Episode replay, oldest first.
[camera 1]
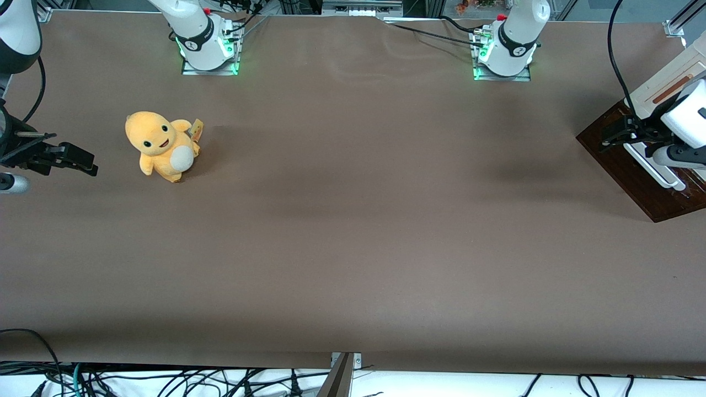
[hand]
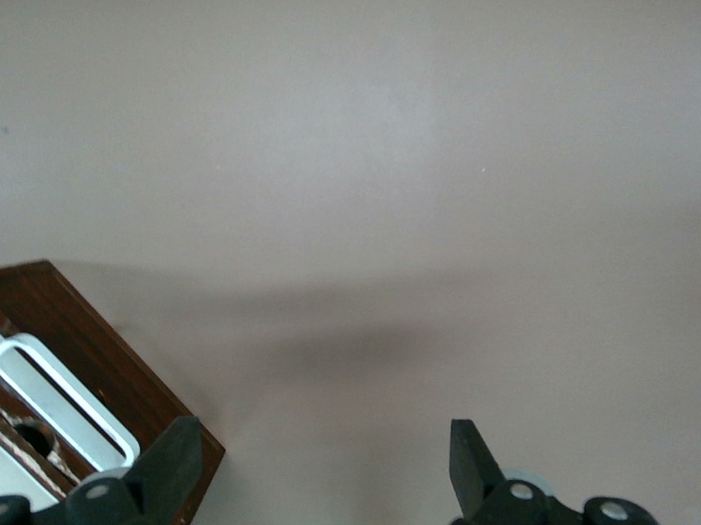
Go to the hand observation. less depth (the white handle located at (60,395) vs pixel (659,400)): white handle located at (60,395)
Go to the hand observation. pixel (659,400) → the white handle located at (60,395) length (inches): 29.3
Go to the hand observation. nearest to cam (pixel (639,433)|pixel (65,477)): pixel (65,477)
